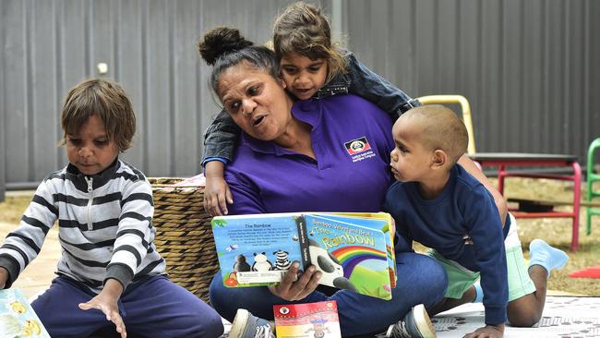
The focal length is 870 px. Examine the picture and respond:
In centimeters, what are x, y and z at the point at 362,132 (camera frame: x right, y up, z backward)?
(19, 11, -269)

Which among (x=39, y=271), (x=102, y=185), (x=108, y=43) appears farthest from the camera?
(x=108, y=43)

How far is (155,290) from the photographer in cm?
252

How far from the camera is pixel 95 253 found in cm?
241

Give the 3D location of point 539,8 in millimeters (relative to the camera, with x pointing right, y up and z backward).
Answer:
(2745, 1835, -9945)

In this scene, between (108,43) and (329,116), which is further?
(108,43)

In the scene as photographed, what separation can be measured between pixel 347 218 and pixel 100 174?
0.71 meters

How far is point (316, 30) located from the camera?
269 centimetres

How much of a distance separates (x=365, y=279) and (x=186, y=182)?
0.98 meters

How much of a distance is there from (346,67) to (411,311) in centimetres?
80

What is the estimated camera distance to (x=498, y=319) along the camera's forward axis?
8.29ft

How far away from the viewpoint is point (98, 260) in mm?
2422

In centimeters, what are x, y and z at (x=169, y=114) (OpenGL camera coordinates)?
(-118, 50, -784)

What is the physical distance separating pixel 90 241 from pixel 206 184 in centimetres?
40

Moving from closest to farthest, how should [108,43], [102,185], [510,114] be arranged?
[102,185] < [108,43] < [510,114]

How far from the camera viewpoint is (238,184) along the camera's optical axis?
8.61ft

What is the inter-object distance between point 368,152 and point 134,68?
209 inches

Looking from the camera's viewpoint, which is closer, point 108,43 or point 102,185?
point 102,185

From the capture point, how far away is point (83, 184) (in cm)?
242

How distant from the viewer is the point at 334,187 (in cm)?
258

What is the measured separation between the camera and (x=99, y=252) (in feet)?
7.90

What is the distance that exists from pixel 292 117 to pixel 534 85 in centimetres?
774

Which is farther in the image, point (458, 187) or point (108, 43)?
point (108, 43)
